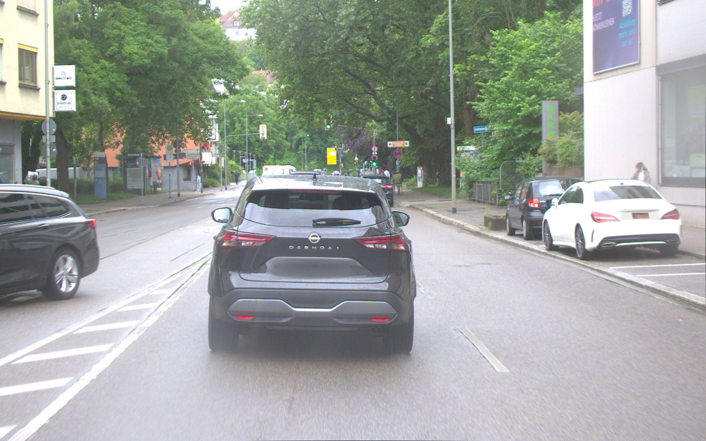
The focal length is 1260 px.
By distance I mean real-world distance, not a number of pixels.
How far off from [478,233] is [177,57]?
33.6 meters

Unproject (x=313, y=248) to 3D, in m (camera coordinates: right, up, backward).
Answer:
(-0.30, -0.26, -10.12)

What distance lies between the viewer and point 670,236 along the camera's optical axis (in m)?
21.9

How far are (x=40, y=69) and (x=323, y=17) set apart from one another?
2984 centimetres

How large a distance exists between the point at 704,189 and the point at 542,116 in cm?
2004

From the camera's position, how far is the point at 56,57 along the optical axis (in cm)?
4565

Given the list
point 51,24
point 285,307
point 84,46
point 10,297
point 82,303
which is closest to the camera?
point 285,307

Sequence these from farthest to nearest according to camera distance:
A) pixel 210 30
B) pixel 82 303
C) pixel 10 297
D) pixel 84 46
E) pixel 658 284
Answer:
pixel 210 30
pixel 84 46
pixel 658 284
pixel 82 303
pixel 10 297

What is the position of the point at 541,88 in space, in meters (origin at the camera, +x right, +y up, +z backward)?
(7.49, 4.99, -49.51)

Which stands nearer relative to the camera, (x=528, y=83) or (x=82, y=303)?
(x=82, y=303)

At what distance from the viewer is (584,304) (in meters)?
16.4

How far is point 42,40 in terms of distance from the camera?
48.0 m

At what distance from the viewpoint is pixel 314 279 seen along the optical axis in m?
10.2

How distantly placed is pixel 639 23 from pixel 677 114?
3408 mm

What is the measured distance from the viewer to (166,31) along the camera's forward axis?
61548mm

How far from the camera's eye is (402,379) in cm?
1046

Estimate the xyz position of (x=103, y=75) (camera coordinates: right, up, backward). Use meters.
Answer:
(-11.82, 6.68, -60.30)

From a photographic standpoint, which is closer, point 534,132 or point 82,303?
point 82,303

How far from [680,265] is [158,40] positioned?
43.9m

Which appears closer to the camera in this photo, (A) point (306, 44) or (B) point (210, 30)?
(B) point (210, 30)

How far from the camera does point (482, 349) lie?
12526 mm

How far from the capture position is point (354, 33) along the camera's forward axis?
71174mm

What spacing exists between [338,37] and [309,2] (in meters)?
2.56
